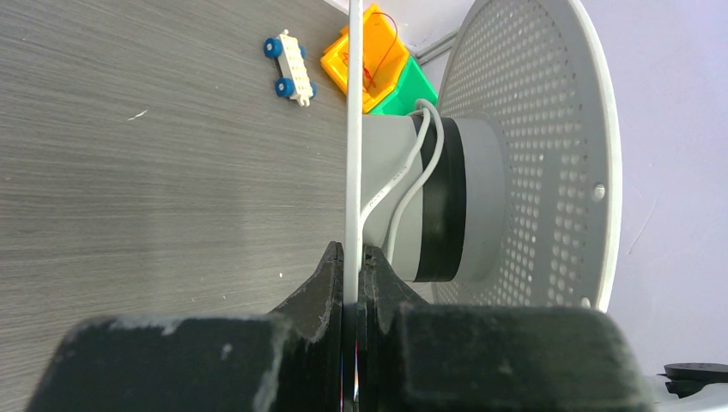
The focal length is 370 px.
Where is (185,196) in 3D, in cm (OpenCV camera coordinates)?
(-19.5, -1.2, 40.4)

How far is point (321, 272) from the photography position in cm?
11.0

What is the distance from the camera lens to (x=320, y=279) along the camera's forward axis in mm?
103

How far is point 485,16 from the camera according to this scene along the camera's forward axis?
0.17 metres

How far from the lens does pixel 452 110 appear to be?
0.20 metres

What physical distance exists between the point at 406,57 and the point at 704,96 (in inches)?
20.36

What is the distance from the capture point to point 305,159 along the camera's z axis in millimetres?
556

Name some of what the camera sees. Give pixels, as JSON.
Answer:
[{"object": "thin white cable", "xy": [402, 173]}]

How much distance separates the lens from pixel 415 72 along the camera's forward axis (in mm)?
756

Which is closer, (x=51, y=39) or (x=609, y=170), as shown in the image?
(x=609, y=170)

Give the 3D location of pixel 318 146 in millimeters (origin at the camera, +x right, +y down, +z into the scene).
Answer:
(-71, -96, 585)

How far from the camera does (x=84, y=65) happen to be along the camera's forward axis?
362 millimetres

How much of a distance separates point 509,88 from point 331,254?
0.10m

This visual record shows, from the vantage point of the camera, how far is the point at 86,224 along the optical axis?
329mm

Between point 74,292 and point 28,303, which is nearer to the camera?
point 28,303

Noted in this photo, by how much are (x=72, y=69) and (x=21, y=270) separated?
19.5 centimetres

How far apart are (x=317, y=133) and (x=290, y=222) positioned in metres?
0.17
